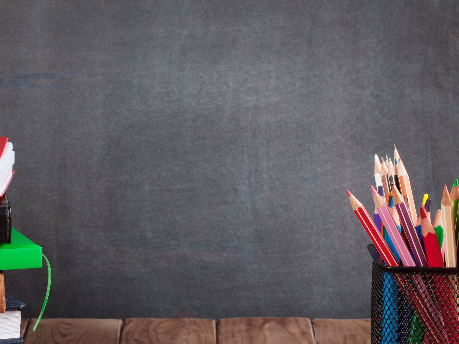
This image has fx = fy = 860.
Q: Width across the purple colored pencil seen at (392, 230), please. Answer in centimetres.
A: Approximately 0.7 cm.
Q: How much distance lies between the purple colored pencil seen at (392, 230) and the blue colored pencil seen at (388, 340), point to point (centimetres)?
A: Approximately 7.7 cm.
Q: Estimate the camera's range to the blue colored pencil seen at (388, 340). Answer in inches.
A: Approximately 22.7 in.
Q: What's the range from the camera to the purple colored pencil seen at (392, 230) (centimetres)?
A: Approximately 55.8 cm.
